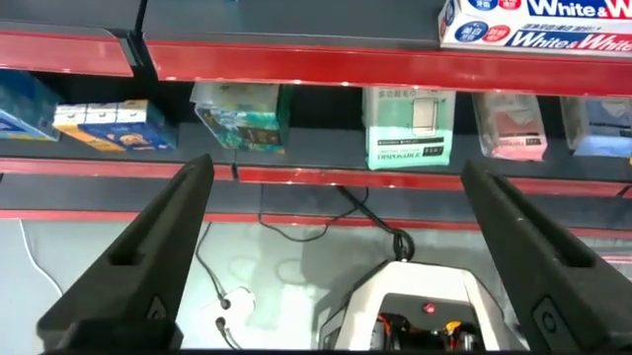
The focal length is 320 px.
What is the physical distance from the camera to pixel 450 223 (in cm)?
109.3

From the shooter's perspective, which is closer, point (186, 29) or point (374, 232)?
point (186, 29)

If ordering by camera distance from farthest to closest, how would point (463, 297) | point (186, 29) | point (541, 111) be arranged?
point (463, 297) > point (541, 111) > point (186, 29)

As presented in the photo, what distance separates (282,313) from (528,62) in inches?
41.38

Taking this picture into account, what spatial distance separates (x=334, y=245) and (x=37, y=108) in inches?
34.77

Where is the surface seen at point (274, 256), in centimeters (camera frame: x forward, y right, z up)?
(114.6, -14.6, -26.1)

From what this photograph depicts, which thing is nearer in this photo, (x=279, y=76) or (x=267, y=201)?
(x=279, y=76)

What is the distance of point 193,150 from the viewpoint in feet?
2.270

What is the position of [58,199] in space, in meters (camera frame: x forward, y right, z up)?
(0.999, -0.799, -0.050)

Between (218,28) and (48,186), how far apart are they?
3.415ft

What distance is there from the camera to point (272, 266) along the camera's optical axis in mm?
1144

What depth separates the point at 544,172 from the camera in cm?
71.3

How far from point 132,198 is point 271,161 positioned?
58.9 centimetres

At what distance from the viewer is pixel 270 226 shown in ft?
3.777

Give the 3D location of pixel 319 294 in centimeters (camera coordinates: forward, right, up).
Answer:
(113.6, 1.4, -39.0)

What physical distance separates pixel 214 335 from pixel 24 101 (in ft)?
2.868

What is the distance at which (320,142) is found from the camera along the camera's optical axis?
0.710 meters

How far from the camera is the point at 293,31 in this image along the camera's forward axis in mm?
304

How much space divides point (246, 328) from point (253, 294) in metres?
0.121

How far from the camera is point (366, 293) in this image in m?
0.920

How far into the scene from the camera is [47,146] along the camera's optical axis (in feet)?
2.237

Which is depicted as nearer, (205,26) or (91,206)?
(205,26)

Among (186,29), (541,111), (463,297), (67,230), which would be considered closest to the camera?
(186,29)
